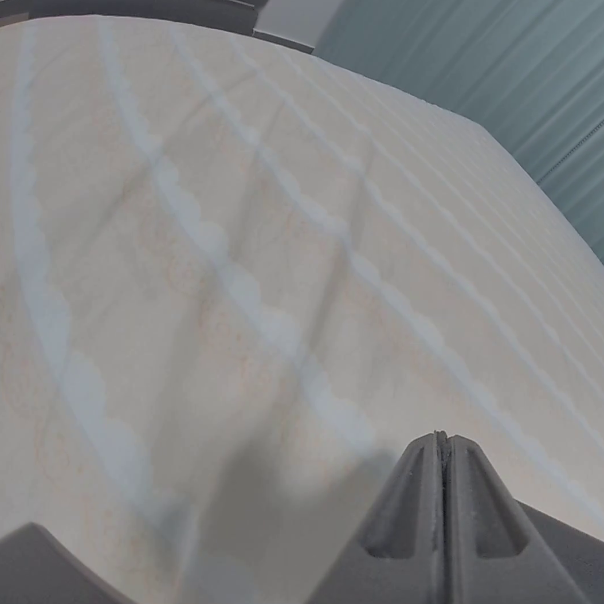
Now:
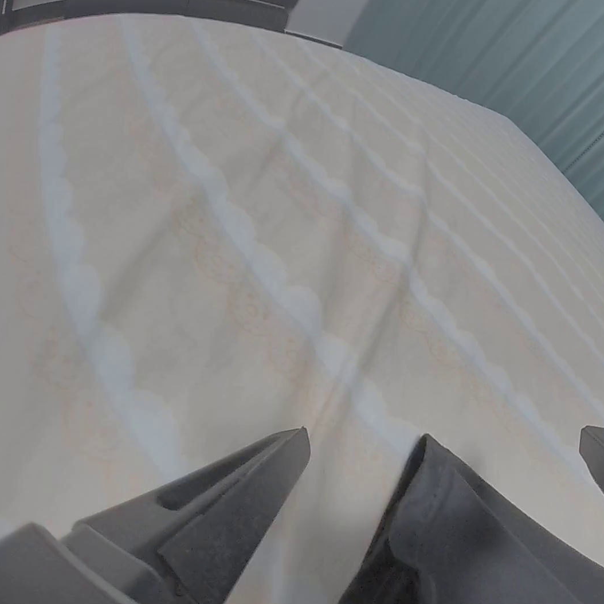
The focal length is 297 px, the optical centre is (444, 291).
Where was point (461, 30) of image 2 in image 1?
[435, 33]
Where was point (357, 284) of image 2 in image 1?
[212, 400]
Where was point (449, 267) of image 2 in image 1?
[375, 340]
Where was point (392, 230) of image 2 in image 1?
[286, 293]
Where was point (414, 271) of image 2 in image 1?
[314, 358]
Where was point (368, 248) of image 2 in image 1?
[239, 333]
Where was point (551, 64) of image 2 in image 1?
[527, 69]
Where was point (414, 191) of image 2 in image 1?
[335, 224]
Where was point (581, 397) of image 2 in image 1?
[557, 485]
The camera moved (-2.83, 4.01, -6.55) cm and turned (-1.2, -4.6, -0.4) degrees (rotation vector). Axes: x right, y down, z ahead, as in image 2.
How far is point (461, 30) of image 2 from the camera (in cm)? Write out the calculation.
Same point in image 1: (435, 33)
Lens distortion: too large to triangulate
Depth ≈ 129.4 cm
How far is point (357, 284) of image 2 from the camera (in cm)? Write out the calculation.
Same point in image 1: (212, 400)
Lens distortion: too large to triangulate
Depth ≈ 15.8 cm
